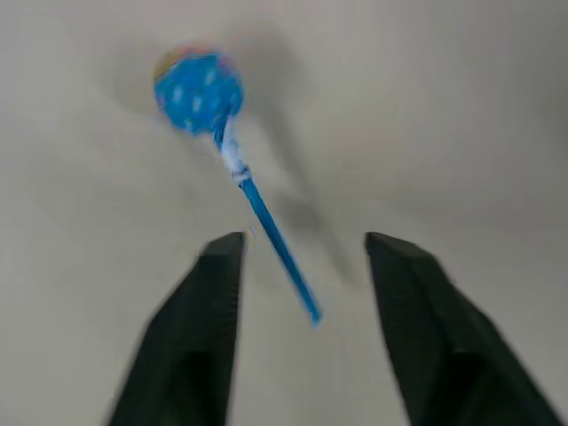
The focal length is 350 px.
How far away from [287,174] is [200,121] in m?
0.038

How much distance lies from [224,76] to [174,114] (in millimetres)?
19

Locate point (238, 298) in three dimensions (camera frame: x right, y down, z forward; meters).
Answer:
(-0.011, 0.020, 0.082)

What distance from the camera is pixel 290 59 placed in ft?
0.396

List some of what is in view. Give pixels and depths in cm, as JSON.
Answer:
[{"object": "blue lollipop", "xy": [198, 89], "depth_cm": 10.2}]

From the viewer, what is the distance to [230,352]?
0.077 m

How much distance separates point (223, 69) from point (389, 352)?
3.55 inches

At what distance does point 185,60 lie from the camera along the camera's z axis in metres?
0.103

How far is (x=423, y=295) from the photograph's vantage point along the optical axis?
0.068 metres

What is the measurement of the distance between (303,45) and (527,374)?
0.111m

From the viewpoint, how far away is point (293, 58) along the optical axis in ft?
0.396

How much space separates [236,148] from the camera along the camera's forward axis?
11.4cm

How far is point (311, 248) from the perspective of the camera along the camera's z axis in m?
0.127

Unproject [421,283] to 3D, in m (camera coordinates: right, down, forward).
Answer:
(0.028, 0.014, 0.070)

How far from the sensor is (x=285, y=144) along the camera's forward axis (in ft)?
0.414
